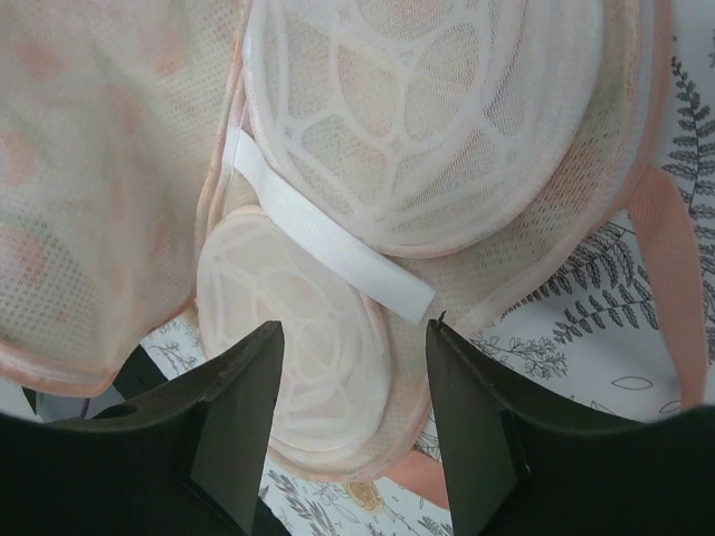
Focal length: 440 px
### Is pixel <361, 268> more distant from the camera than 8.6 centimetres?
Yes

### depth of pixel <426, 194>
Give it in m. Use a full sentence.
Pixel <426, 194> appears at a camera distance of 0.175 metres.

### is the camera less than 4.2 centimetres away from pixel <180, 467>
No

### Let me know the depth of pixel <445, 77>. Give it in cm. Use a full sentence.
In camera coordinates, pixel <445, 77> has a depth of 16.2 centimetres.

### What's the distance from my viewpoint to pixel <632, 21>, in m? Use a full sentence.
The depth of pixel <632, 21> is 0.128 metres.

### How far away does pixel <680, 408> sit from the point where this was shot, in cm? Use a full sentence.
In camera coordinates, pixel <680, 408> has a depth of 14.8 centimetres.

